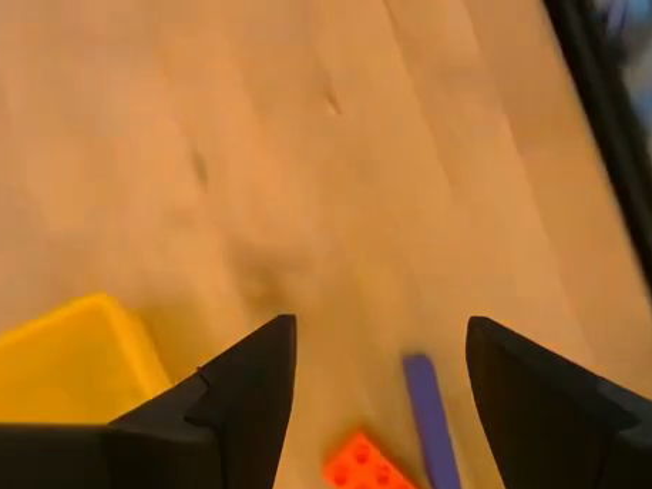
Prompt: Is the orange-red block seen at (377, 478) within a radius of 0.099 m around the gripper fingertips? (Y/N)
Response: N

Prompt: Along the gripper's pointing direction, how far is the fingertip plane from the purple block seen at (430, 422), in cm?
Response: 11.5 cm

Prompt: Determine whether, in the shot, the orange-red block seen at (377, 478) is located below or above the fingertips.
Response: below

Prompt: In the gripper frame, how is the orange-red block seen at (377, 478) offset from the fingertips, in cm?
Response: right: 1.1 cm / down: 14.7 cm / forward: 10.4 cm

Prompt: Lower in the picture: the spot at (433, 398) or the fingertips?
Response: the spot at (433, 398)

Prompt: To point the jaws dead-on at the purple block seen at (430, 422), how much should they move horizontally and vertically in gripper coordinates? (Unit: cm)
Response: right: 4.1 cm / down: 11.7 cm

